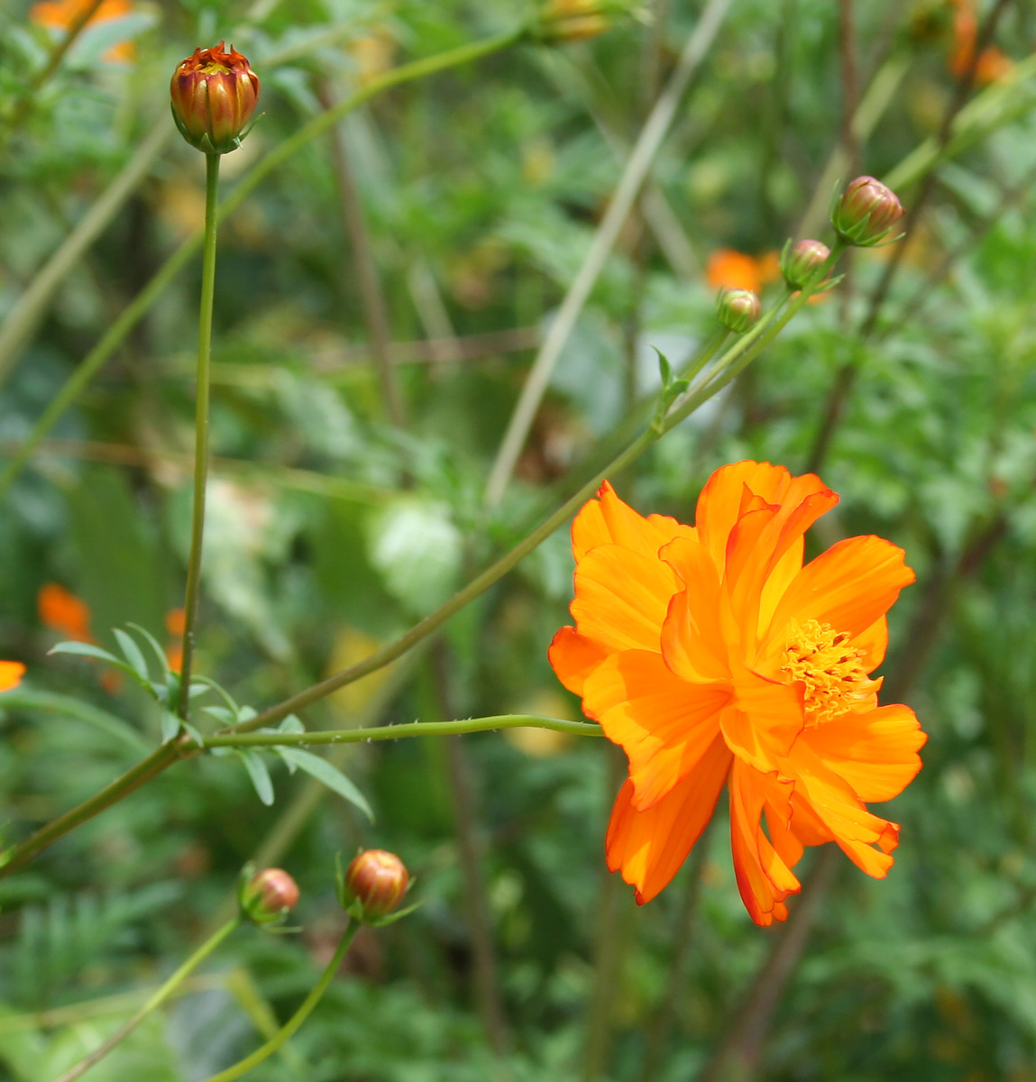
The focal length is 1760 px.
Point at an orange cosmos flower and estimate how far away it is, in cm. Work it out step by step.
Position in the image: (738, 680)
Edge pixels: (701, 491), (786, 913)
Size in the image = sqrt((786 - 701)^2 + (913 - 491)^2) = 430 px
Physical size ≈ 5.0 cm
Distance from the camera = focal length * physical size / size in the image = 1760 * 5.0 / 430 = 20.5 cm
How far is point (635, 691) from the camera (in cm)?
20.0
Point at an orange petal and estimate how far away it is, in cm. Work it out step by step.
Position in the image: (665, 827)
Edge pixels: (622, 876), (726, 747)
Size in the image = sqrt((726 - 622)^2 + (876 - 747)^2) = 166 px
Physical size ≈ 1.9 cm
Distance from the camera = focal length * physical size / size in the image = 1760 * 1.9 / 166 = 20.1 cm
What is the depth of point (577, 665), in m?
0.201
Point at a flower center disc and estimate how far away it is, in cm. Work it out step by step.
Position in the image: (826, 670)
Edge pixels: (793, 621), (850, 709)
Size in the image = sqrt((850 - 793)^2 + (709 - 621)^2) = 105 px
Physical size ≈ 1.4 cm
Distance from the camera = focal length * physical size / size in the image = 1760 * 1.4 / 105 = 23.5 cm
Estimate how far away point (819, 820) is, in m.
0.206
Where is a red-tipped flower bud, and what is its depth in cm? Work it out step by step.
Position in the image: (215, 98)
Edge pixels: (211, 152), (221, 41)
Size in the image = sqrt((221 - 211)^2 + (152 - 41)^2) = 111 px
Physical size ≈ 1.2 cm
Distance from the camera = focal length * physical size / size in the image = 1760 * 1.2 / 111 = 19.0 cm
